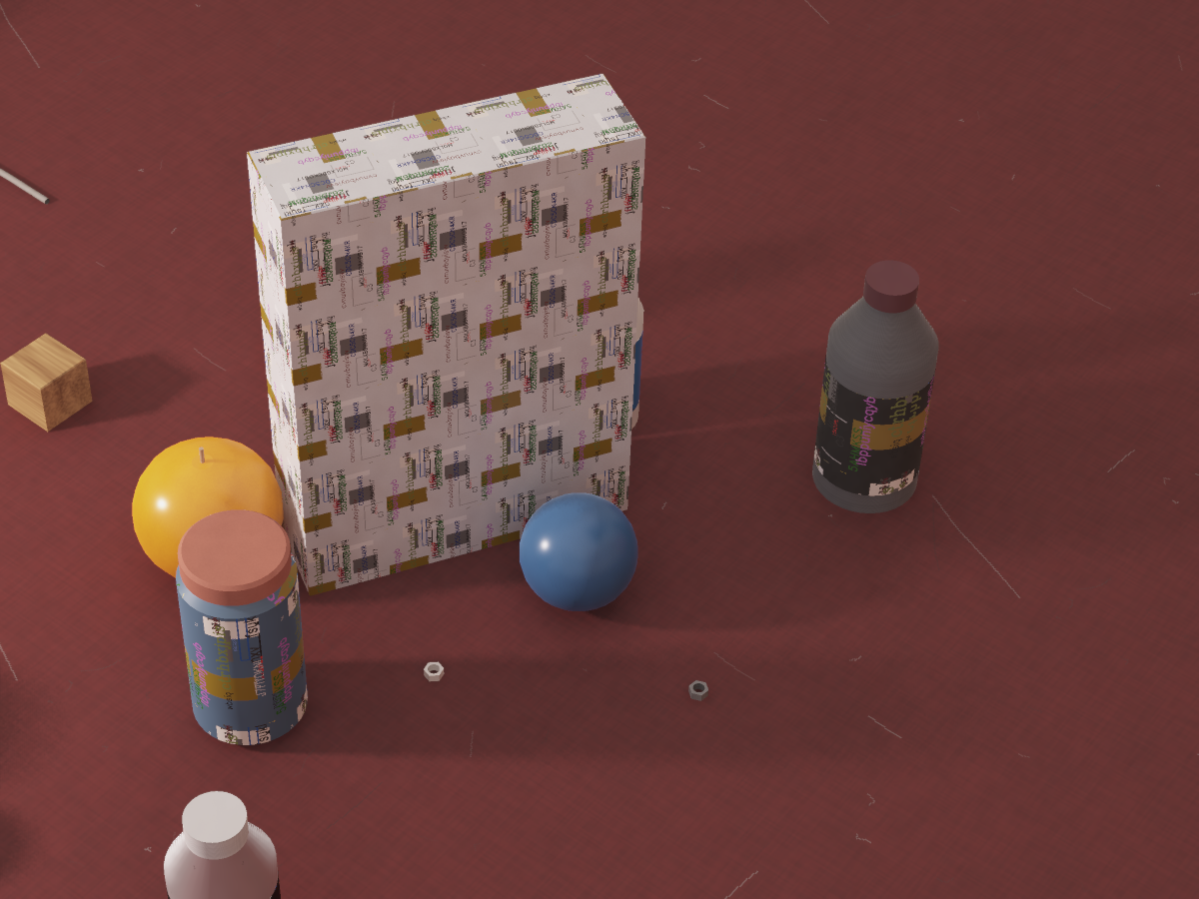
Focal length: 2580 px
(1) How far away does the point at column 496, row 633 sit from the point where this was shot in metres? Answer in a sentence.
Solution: The distance from the camera to the point at column 496, row 633 is 1.45 meters.
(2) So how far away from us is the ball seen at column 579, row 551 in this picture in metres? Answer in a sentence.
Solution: From the lens, the ball seen at column 579, row 551 is about 1.41 meters away.
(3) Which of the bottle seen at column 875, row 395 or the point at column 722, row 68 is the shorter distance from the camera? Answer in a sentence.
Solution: Weighing the bottle seen at column 875, row 395 against the point at column 722, row 68 for camera distance, the nearer is the bottle seen at column 875, row 395.
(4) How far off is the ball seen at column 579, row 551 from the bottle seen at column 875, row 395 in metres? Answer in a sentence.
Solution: The ball seen at column 579, row 551 lies at a distance from the bottle seen at column 875, row 395 of about 0.19 meters.
